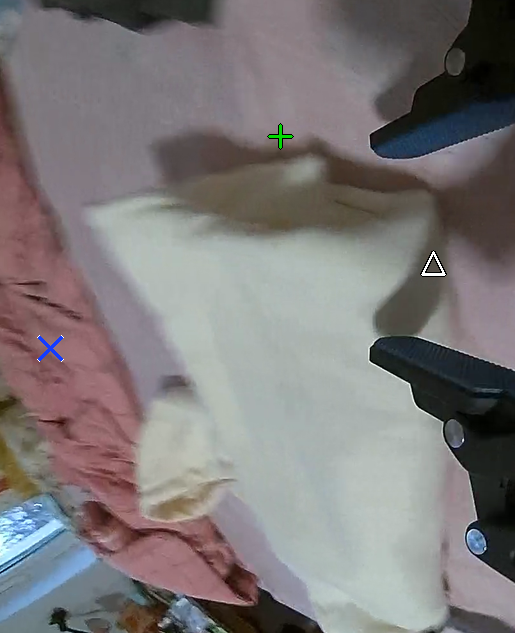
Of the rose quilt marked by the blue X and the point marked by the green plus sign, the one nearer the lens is the point marked by the green plus sign.
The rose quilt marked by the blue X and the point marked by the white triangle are 63.1 cm apart.
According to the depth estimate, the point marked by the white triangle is 13.1 cm from the camera.
